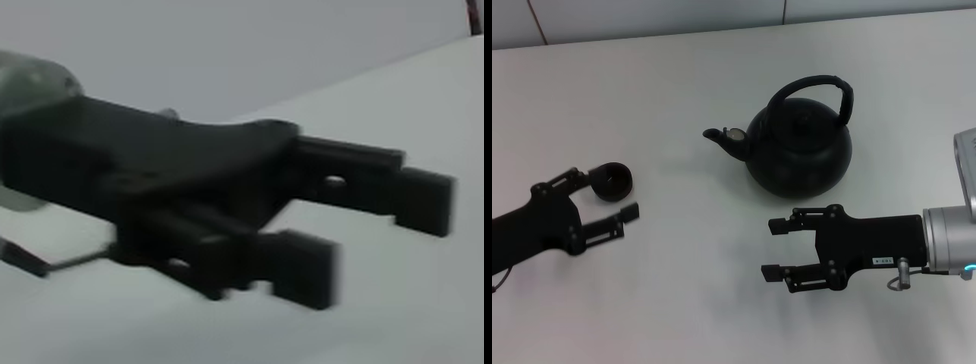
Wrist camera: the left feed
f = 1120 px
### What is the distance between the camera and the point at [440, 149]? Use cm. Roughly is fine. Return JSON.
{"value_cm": 69}

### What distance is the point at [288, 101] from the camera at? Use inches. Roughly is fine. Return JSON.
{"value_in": 34}

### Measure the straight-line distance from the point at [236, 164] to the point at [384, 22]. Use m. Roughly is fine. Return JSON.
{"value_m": 0.54}

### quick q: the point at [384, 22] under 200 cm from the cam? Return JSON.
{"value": true}

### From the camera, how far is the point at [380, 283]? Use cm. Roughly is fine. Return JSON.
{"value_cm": 54}

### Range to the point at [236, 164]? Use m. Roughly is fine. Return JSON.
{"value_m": 0.38}

